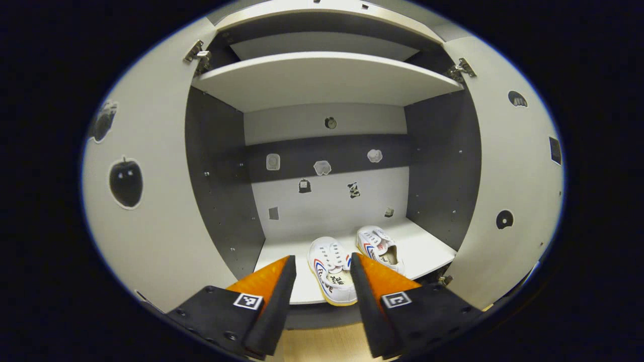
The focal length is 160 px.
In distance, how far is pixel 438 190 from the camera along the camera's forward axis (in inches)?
13.90

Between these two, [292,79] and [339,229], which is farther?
[339,229]

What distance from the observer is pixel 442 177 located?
13.22 inches

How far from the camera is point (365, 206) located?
0.50 m

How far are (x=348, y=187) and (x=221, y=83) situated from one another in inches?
17.40

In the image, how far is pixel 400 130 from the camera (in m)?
0.46

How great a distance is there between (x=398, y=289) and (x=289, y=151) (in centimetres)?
42.6

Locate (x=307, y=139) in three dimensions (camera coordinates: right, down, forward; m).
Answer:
(-0.041, -0.138, 0.432)

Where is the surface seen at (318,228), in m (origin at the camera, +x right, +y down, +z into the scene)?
(-0.011, 0.165, 0.496)

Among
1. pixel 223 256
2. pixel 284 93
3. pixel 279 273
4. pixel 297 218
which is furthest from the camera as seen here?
pixel 297 218

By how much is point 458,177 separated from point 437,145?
0.12 metres

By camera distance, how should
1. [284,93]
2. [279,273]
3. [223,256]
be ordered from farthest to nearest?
1. [284,93]
2. [223,256]
3. [279,273]

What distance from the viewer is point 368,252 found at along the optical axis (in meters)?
0.31

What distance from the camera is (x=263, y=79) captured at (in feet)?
0.72

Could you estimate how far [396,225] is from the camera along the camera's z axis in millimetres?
484

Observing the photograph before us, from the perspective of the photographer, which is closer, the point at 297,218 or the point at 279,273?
the point at 279,273

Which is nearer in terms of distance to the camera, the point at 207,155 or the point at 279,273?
the point at 279,273

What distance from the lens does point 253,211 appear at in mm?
420

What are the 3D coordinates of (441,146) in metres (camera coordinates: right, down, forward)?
(0.309, -0.107, 0.319)

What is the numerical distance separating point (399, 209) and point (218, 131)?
59.6 centimetres

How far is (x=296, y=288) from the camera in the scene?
261 mm

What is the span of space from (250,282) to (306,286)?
0.24 meters

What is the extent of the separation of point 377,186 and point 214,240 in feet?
1.52
